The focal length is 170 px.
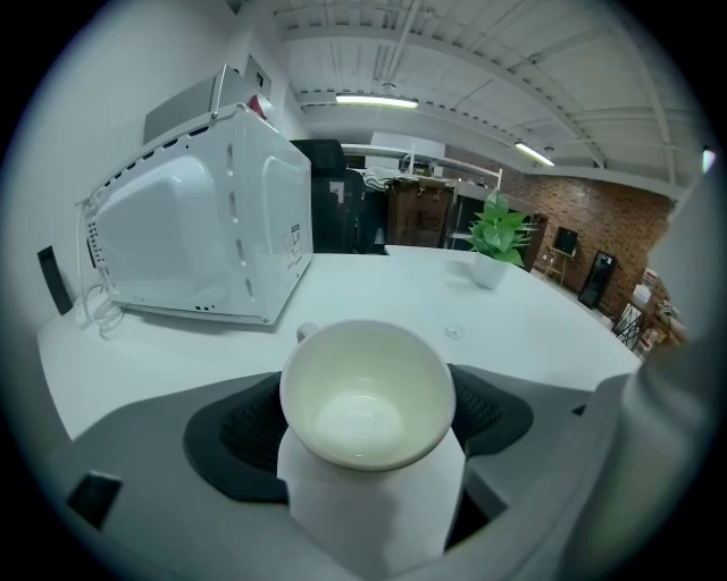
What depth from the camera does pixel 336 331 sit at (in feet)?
0.326

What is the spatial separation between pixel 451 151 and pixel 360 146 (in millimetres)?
3790

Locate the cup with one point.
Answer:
(366, 392)

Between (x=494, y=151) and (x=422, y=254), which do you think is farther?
(x=494, y=151)

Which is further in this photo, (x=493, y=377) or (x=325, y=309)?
(x=325, y=309)

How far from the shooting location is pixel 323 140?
23.92 inches

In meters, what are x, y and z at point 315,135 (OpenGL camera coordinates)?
(-1.122, 3.485, -3.025)

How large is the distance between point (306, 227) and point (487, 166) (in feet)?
23.075

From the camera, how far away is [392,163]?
174.51 inches

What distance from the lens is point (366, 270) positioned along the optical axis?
16.63 inches

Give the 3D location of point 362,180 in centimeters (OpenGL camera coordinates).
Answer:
(-0.8, 50.4, -72.1)

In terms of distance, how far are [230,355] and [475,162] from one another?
7031 millimetres

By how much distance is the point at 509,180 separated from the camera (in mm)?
3718

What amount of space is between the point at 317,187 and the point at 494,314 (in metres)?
0.800

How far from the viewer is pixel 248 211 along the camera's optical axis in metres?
0.140

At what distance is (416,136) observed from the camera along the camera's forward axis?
9.287ft

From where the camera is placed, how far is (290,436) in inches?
4.48

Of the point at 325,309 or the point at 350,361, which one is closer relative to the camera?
the point at 350,361
